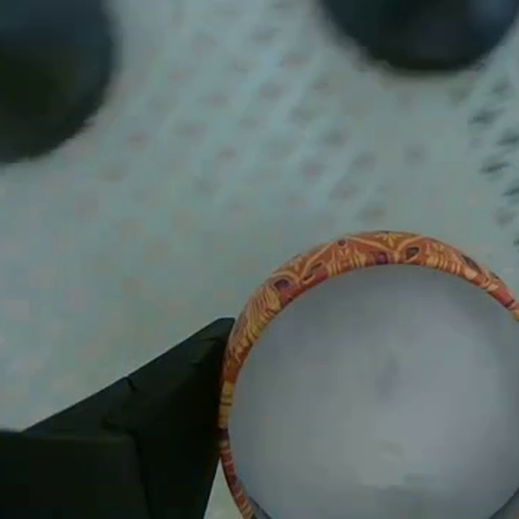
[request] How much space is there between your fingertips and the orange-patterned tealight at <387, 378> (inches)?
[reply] About 1.1 inches straight-line.
